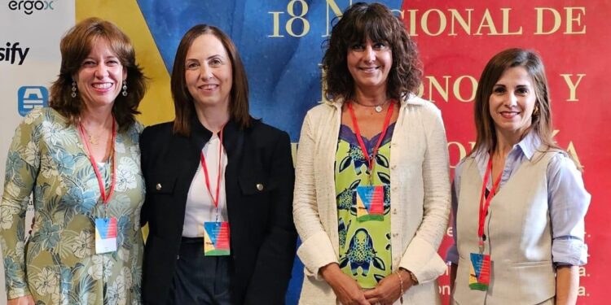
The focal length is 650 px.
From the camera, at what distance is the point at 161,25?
321cm

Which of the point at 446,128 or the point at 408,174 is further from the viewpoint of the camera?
the point at 446,128

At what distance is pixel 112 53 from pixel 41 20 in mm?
1172

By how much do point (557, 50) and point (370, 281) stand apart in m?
1.57

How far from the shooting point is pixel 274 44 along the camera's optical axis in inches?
124

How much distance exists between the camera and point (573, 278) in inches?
80.6

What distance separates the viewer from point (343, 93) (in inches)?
92.9

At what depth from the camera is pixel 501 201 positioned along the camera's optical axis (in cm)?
210

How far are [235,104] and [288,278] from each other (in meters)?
0.67

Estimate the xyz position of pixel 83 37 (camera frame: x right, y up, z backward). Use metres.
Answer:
(-0.77, 0.40, -2.25)

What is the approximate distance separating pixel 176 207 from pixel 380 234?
28.1 inches

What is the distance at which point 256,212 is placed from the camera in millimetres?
2322

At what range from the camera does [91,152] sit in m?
2.26

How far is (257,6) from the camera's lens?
316cm

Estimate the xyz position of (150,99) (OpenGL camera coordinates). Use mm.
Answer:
(-778, 265, -3244)

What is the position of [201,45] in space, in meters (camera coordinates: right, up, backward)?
(-0.37, 0.39, -2.33)

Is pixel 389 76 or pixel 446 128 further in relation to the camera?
pixel 446 128

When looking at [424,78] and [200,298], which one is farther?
[424,78]

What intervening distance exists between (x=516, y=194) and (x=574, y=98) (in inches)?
45.2

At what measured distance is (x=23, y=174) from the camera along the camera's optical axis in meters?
2.18

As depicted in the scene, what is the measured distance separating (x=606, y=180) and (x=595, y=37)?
2.17ft
